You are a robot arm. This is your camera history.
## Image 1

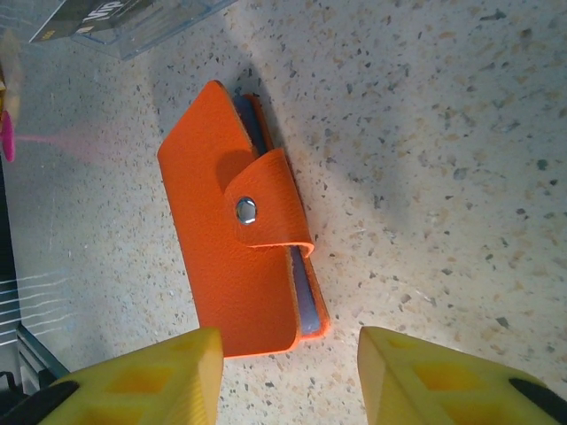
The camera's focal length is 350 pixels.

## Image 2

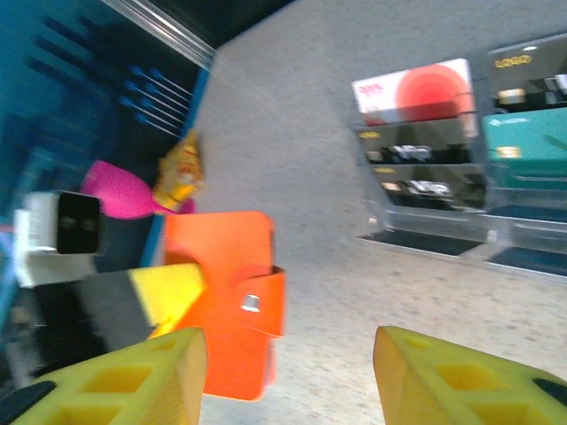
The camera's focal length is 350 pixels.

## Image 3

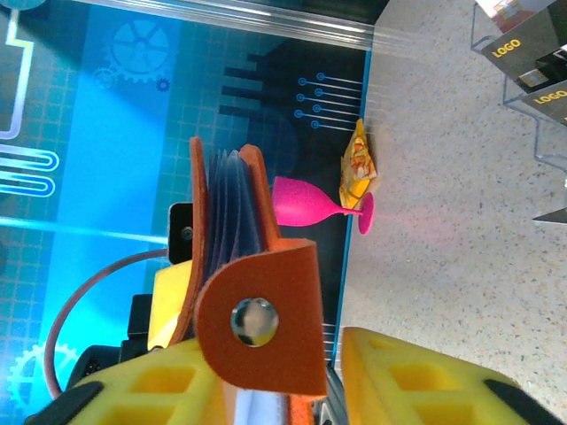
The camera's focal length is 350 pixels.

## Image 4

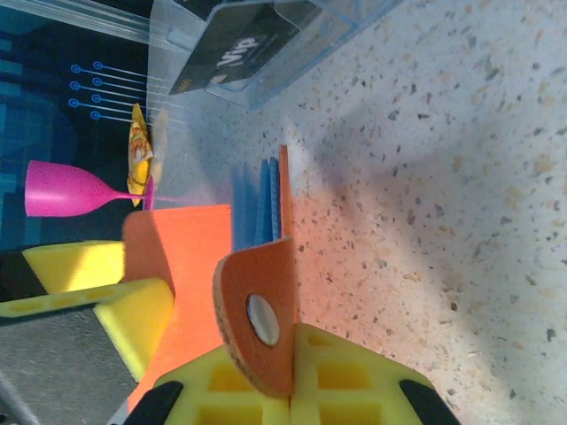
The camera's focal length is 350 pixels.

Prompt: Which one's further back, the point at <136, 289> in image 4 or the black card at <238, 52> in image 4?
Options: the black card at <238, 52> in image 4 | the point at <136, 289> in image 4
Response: the black card at <238, 52> in image 4

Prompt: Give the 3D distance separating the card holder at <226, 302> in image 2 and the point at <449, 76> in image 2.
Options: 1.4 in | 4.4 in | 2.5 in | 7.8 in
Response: 7.8 in

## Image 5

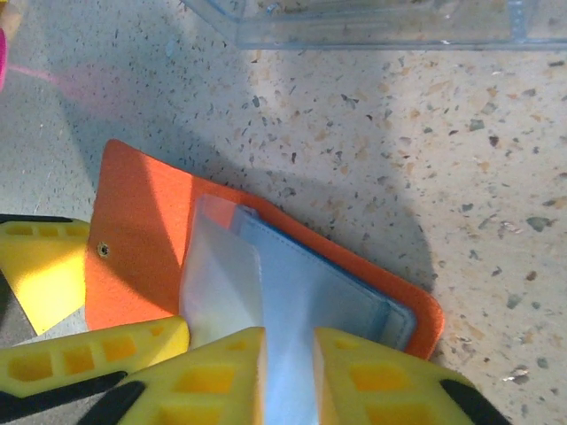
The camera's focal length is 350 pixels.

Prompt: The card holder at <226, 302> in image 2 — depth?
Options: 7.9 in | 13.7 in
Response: 7.9 in

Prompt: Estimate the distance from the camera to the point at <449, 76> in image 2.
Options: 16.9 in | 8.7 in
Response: 8.7 in

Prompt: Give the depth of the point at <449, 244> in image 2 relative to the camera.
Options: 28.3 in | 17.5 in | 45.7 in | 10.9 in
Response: 10.9 in

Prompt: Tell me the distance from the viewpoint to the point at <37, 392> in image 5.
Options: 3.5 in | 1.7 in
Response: 3.5 in

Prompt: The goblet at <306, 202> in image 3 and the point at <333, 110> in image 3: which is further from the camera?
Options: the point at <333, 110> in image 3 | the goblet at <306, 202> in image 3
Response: the point at <333, 110> in image 3

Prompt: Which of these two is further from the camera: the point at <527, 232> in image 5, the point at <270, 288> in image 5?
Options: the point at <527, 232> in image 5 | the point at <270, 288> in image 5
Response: the point at <270, 288> in image 5

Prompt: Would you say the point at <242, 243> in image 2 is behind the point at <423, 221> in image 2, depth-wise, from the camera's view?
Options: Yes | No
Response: No

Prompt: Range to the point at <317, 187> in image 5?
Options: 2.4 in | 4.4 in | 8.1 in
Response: 4.4 in

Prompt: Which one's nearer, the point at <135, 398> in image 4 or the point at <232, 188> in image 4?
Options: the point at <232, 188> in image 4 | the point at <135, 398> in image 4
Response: the point at <135, 398> in image 4

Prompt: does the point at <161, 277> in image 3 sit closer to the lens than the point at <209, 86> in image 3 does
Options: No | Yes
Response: Yes

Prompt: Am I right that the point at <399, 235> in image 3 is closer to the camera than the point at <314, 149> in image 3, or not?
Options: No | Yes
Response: Yes

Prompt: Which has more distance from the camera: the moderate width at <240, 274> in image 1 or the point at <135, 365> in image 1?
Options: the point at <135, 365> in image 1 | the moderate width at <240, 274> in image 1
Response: the moderate width at <240, 274> in image 1

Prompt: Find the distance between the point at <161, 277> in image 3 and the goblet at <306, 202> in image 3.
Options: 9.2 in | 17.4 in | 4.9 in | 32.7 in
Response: 17.4 in

